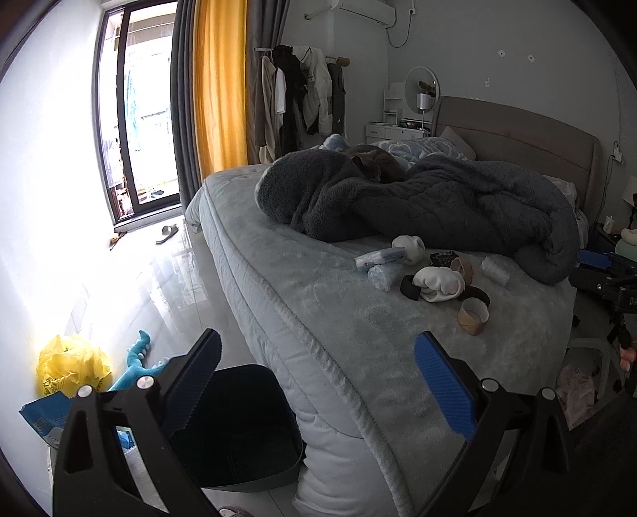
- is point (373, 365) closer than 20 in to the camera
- Yes.
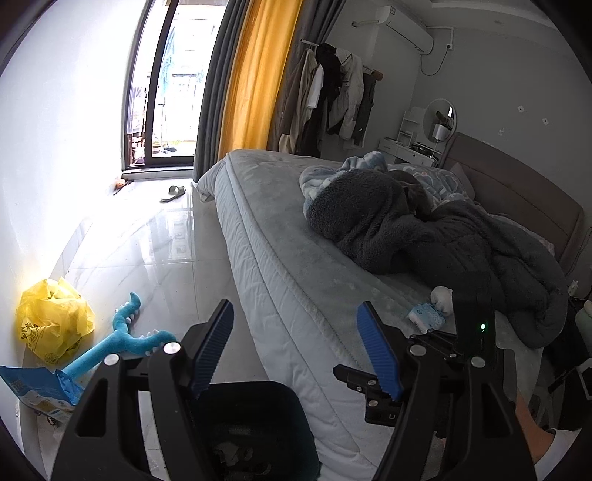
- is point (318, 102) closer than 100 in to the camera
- Yes.
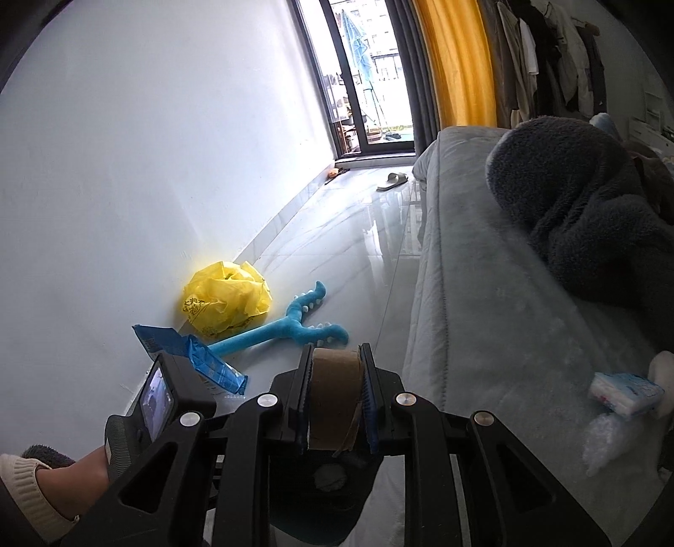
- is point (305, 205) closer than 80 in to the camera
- Yes.
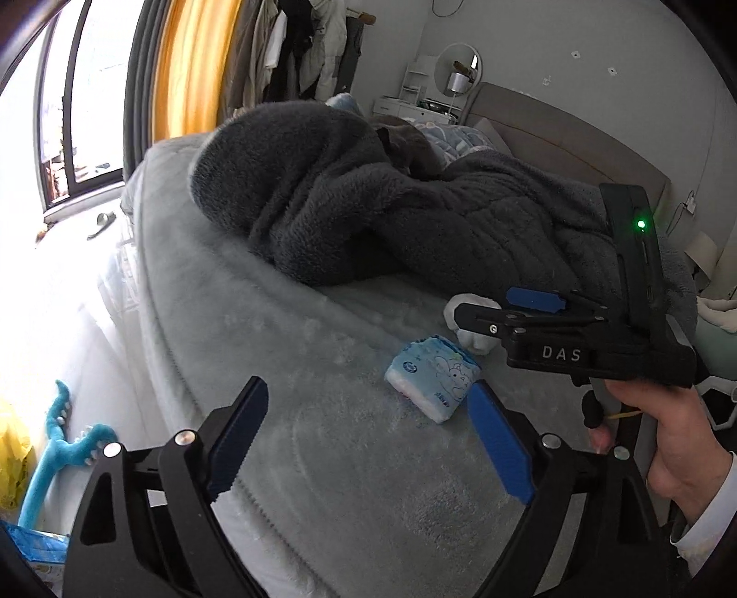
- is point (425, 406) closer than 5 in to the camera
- No.
